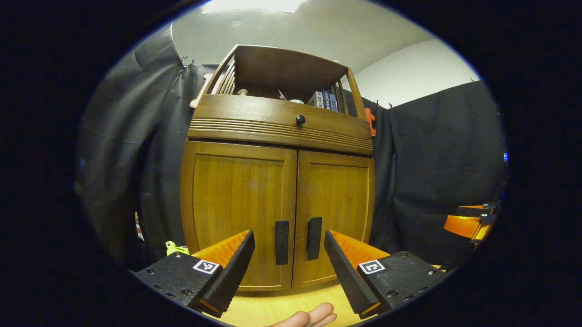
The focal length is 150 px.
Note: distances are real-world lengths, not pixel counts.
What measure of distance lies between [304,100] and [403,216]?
3.964ft

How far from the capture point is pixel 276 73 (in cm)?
61.6

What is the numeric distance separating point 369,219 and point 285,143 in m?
0.353

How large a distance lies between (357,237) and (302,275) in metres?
0.206

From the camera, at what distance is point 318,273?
0.303m

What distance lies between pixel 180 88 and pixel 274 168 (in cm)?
86.7

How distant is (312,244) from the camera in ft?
0.954

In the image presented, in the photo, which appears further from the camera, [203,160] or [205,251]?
[203,160]

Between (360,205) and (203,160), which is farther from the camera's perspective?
(360,205)

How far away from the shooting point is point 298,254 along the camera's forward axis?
0.978ft

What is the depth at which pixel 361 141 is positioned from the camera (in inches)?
15.96

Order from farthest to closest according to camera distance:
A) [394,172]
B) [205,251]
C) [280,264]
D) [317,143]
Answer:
[394,172], [317,143], [280,264], [205,251]

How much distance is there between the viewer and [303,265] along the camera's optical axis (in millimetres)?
297

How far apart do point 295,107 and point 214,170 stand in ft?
0.895

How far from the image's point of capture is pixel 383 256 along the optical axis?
7.1 centimetres

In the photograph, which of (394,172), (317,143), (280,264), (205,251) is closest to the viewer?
(205,251)

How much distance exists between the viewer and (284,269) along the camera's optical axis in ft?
0.921

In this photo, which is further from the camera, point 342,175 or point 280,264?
point 342,175

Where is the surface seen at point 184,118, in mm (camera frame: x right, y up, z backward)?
(-559, 281, -582)

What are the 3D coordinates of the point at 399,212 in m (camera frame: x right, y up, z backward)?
(0.888, -0.434, -0.881)

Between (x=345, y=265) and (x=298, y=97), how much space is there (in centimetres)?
87.2

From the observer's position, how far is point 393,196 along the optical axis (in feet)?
3.237

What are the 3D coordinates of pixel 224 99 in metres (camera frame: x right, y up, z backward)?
(-0.168, 0.192, -0.310)
